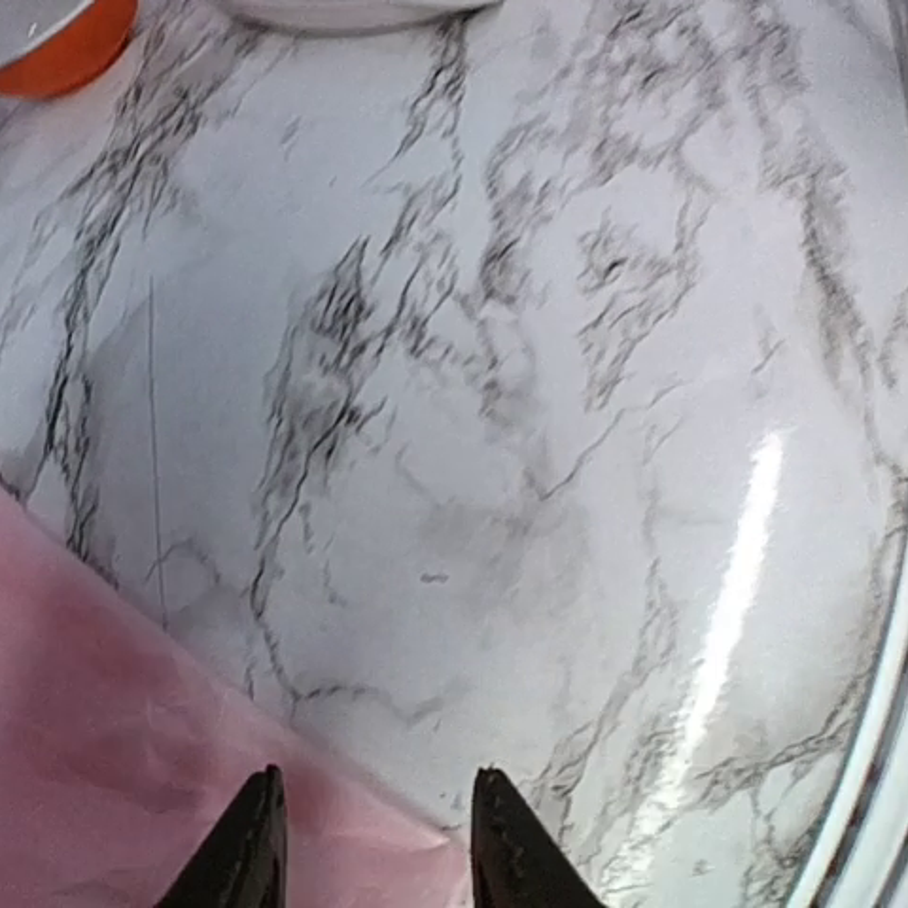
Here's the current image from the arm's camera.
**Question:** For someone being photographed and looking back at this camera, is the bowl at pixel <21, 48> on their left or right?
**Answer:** right

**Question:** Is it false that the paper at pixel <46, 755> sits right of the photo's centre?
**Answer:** yes

